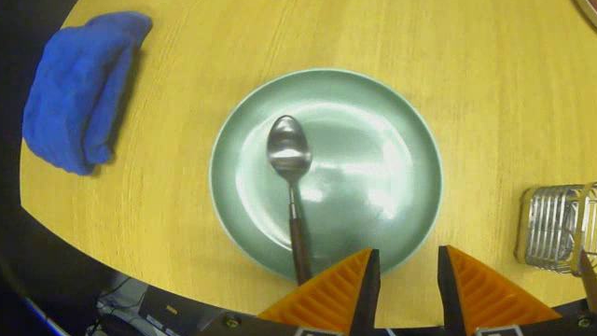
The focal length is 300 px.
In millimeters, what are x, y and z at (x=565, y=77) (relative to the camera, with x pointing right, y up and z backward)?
(343, 132, -261)

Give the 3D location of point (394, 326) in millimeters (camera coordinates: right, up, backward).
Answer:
(77, -191, -261)

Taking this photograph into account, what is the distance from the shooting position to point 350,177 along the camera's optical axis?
0.897 feet

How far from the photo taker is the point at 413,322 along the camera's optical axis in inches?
10.16

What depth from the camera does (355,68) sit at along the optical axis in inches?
11.55

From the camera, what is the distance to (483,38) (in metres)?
0.283

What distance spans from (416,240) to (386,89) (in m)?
0.158

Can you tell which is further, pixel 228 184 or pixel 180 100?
pixel 180 100

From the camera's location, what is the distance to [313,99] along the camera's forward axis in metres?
0.276

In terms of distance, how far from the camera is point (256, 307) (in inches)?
10.68

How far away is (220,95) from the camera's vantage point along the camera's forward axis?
30.4 cm

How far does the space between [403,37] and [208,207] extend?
0.969 feet

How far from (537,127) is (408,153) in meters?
0.172

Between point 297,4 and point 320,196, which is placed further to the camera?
point 297,4

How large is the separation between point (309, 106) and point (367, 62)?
8.8cm

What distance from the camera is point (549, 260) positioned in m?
0.200
